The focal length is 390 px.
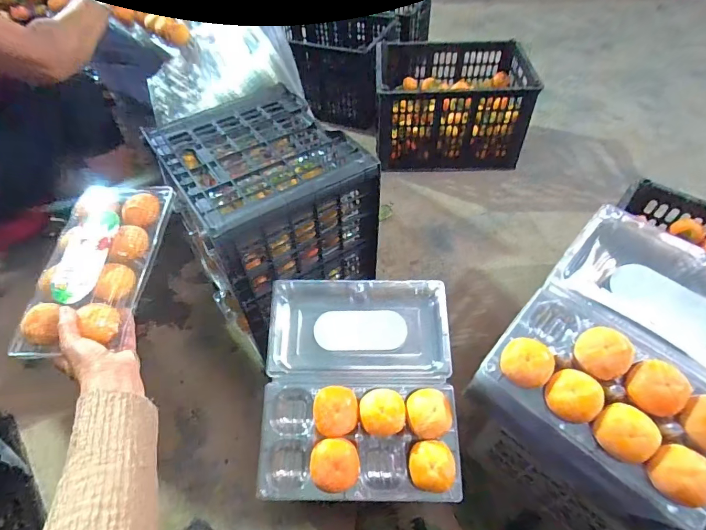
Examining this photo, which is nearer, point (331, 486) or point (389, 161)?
point (331, 486)

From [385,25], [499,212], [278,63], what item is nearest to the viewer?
[278,63]

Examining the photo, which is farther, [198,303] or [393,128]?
[393,128]

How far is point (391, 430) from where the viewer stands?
0.50 m

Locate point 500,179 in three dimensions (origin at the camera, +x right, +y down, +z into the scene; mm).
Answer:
(493, -285, 1312)

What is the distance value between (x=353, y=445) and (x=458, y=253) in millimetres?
773

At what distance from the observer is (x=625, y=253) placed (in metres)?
0.53

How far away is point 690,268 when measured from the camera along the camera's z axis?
503 mm

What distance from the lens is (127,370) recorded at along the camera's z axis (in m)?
0.44

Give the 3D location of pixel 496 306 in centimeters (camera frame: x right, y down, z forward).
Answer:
(40.0, 11.6, 109.1)

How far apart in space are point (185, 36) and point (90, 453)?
1013 millimetres

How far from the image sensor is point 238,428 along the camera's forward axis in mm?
854

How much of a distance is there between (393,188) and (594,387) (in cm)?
101.2

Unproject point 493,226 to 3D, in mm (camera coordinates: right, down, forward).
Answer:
(435, -118, 1216)

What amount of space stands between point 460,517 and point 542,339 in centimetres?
43.9

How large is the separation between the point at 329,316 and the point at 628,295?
1.385ft

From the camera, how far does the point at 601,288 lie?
0.54 metres

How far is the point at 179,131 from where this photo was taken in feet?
2.35

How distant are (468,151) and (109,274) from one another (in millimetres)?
1165

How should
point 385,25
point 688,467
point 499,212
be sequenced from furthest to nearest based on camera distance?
1. point 385,25
2. point 499,212
3. point 688,467

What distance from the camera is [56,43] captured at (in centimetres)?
79.4

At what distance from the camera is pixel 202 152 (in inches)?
26.82

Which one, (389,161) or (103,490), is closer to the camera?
(103,490)
